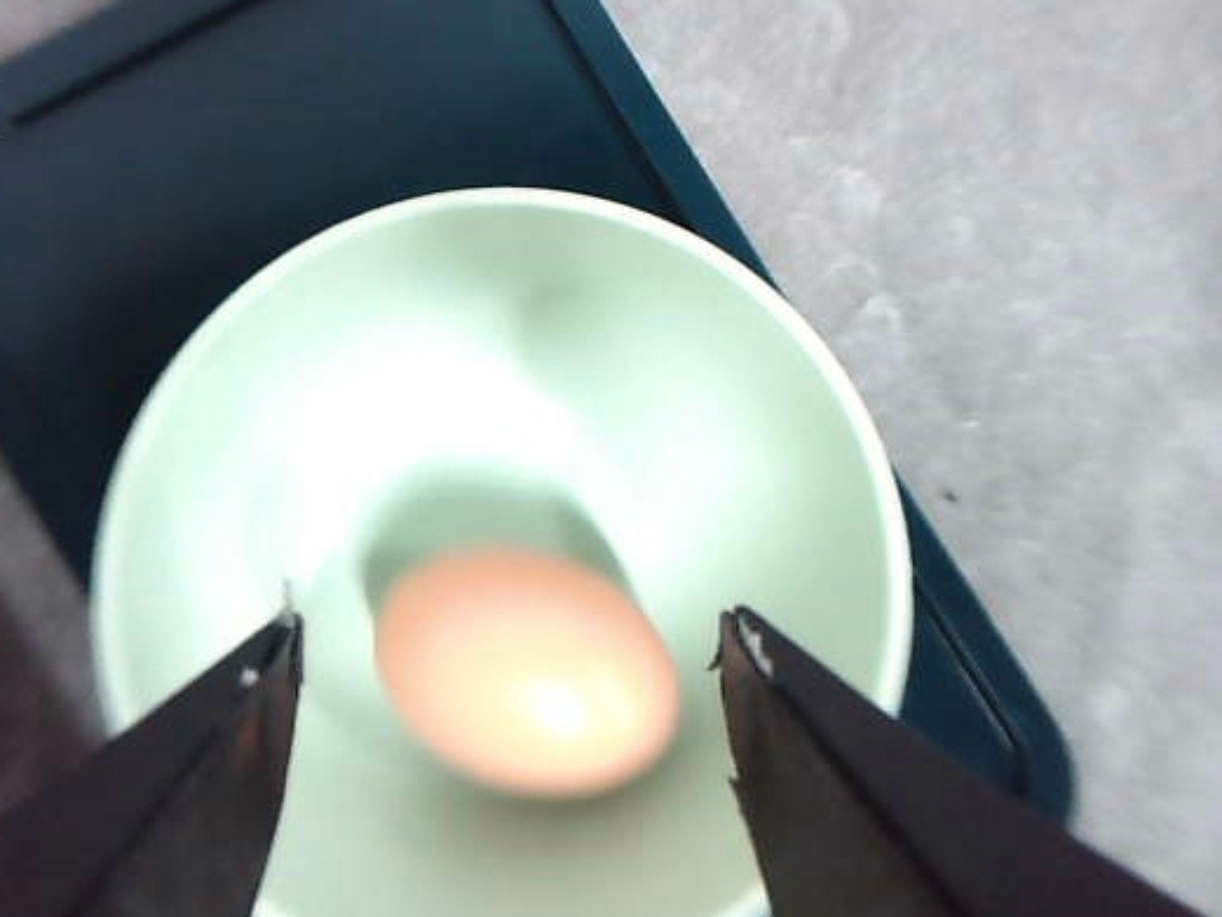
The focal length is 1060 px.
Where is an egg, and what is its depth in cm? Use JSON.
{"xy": [521, 664], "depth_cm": 20.6}
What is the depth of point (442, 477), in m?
0.24
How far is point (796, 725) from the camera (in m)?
0.10
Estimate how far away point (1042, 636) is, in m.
0.25
